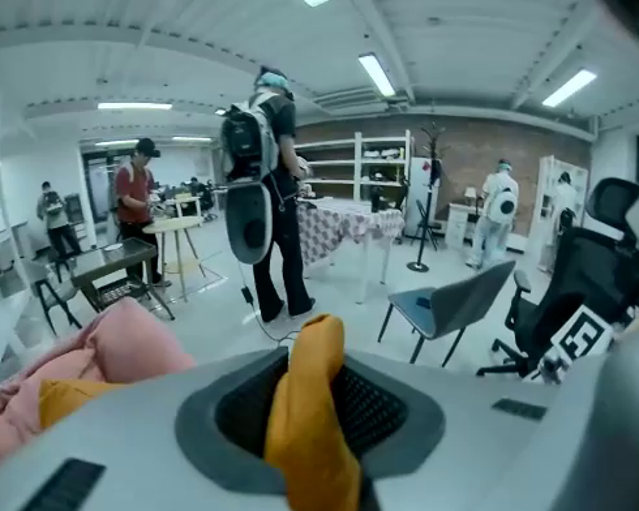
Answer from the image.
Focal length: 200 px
Q: Could you estimate how far the spot at <138, 185> is from the camera?
A: 4.3 feet
Q: Could you estimate how far the spot at <180, 314> is from the camera?
A: 4.6 feet
Q: Could you estimate how far the spot at <167, 277> is from the camera?
A: 6.3 feet
Q: Could you estimate how far the spot at <286, 124> is from the camera?
A: 3.0 feet
Q: Could you estimate how far the spot at <244, 72> is from the camera?
A: 7.1 feet
